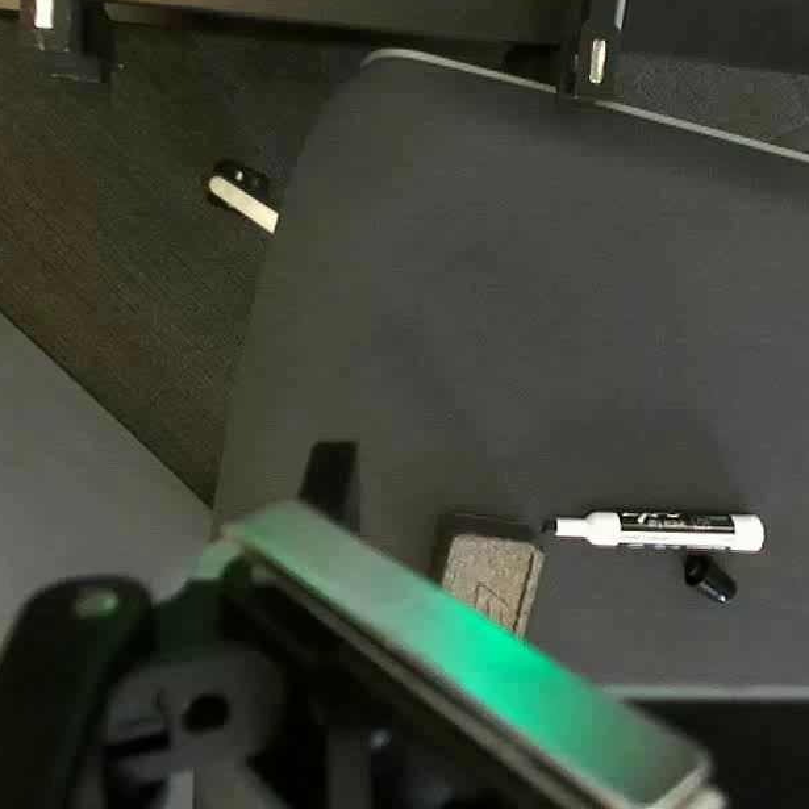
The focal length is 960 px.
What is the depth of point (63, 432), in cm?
105.1
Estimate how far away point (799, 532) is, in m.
0.530
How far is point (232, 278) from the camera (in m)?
1.204
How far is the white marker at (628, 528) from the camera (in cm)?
53.1
